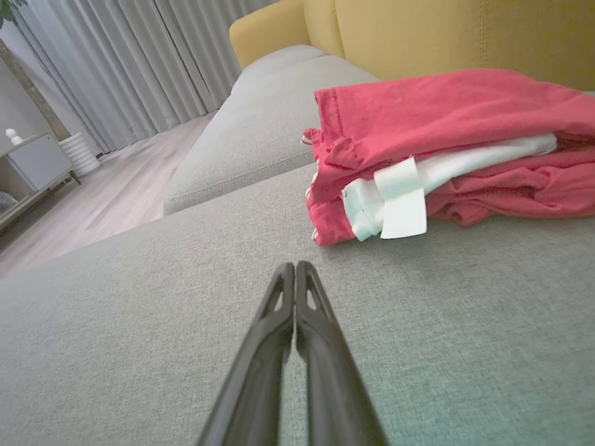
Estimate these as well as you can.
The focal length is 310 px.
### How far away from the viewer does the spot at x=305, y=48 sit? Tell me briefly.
Measured from the camera, the spot at x=305, y=48 is 78 in away.

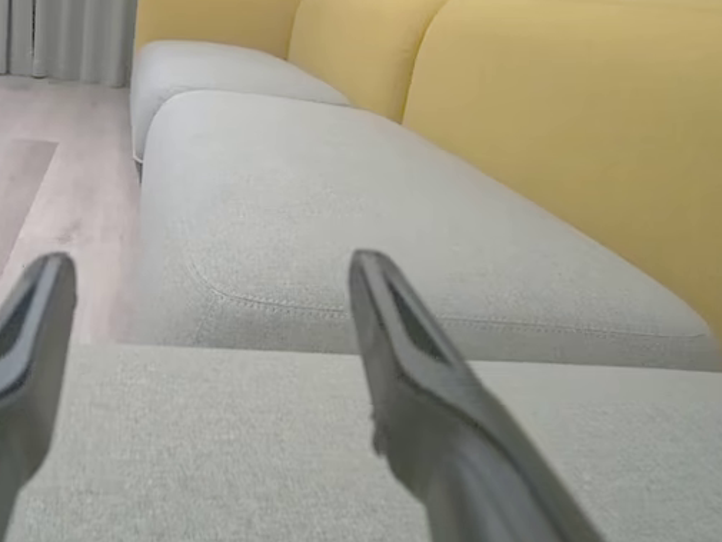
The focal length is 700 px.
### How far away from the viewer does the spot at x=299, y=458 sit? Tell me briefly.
Measured from the camera, the spot at x=299, y=458 is 13 in away.

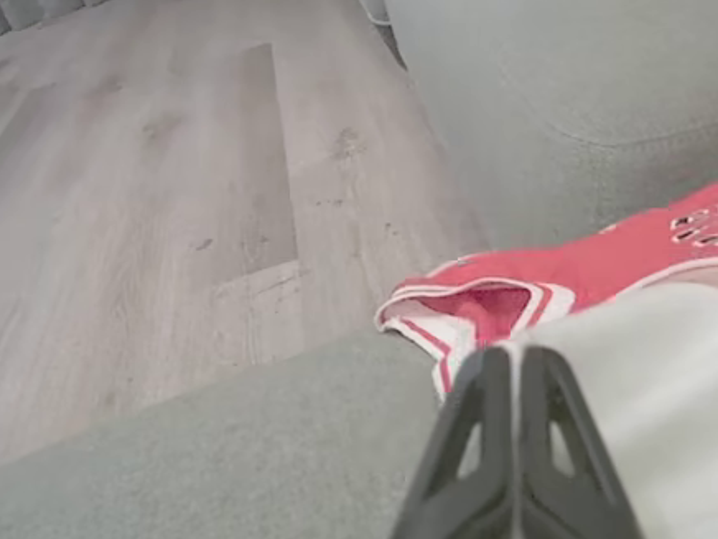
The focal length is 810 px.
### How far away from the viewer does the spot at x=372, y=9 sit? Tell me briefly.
Measured from the camera, the spot at x=372, y=9 is 69 in away.

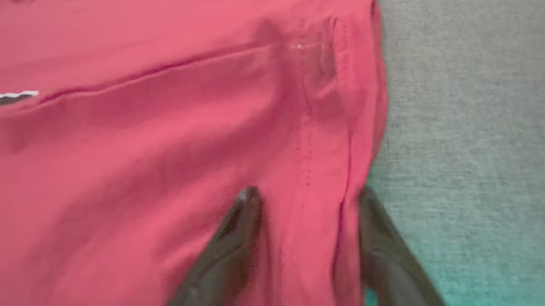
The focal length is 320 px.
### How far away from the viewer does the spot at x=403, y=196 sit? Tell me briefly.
Measured from the camera, the spot at x=403, y=196 is 4 in away.

